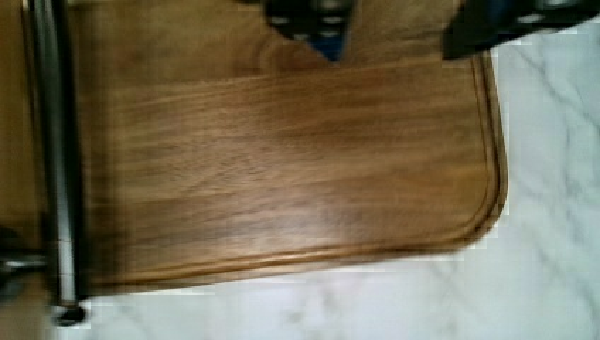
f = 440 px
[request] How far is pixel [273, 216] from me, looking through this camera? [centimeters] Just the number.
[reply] 32.5
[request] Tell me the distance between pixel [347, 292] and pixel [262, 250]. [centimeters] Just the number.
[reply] 7.2
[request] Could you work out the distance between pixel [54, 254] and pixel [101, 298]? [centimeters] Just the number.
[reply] 9.3
